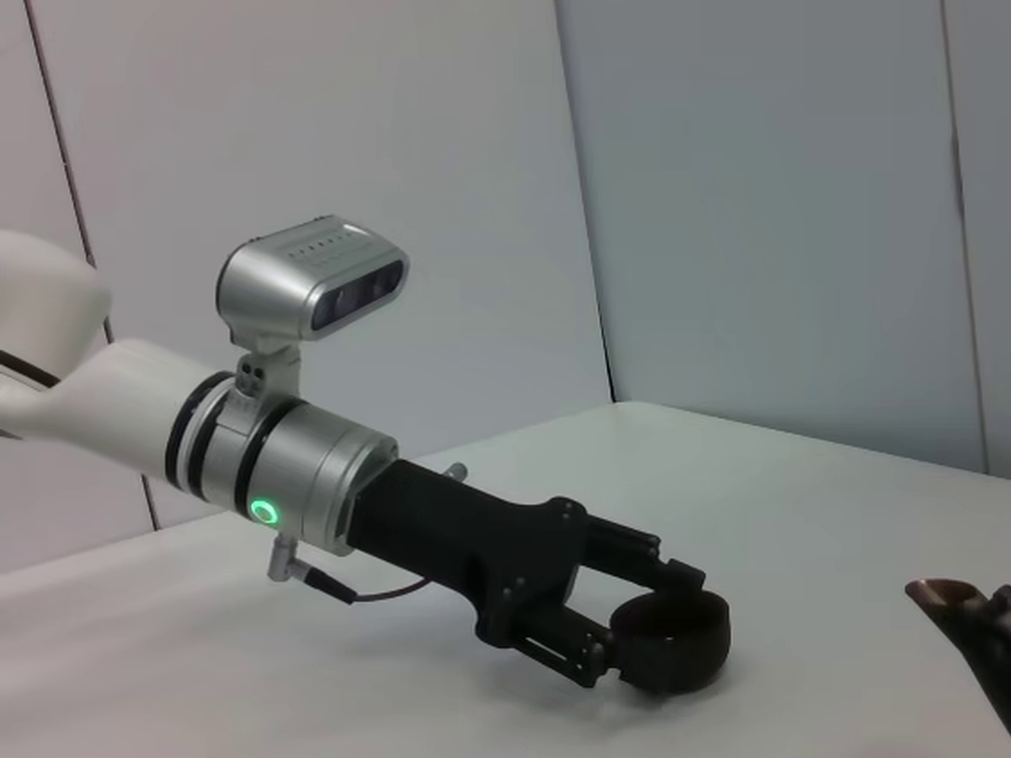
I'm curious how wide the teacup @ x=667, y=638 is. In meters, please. about 0.049 m
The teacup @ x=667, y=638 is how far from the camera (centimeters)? about 43.9 cm
